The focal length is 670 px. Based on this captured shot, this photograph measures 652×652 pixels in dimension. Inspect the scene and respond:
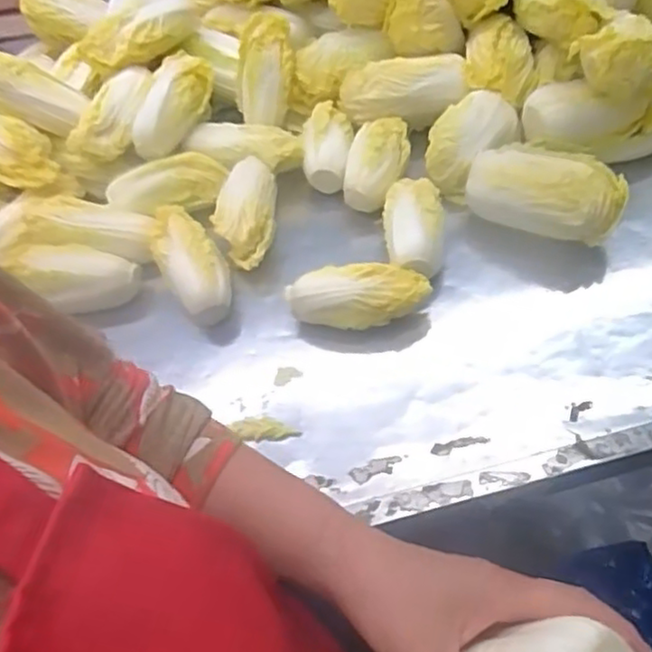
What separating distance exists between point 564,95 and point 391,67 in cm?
17.8

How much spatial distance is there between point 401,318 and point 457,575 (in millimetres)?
300

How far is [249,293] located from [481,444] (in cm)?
25.6

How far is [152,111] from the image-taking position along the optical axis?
2.274 feet

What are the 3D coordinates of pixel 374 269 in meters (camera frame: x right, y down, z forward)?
(0.044, -0.046, 0.563)

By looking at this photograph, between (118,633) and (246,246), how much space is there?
0.44m

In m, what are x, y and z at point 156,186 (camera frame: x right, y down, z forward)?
(-0.153, -0.130, 0.672)

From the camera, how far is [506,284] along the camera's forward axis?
611 mm

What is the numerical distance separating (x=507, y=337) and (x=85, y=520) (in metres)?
0.45

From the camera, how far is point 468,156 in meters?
0.64

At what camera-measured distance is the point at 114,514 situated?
9.02 inches

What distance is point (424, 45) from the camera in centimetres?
69.5

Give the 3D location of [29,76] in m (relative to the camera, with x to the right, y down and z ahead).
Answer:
(-0.271, -0.234, 0.696)

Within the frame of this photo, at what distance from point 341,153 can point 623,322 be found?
308mm

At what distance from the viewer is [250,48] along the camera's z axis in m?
0.72

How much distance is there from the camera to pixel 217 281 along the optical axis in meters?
0.59

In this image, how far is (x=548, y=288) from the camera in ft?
1.97

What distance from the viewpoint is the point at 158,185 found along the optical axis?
672 mm
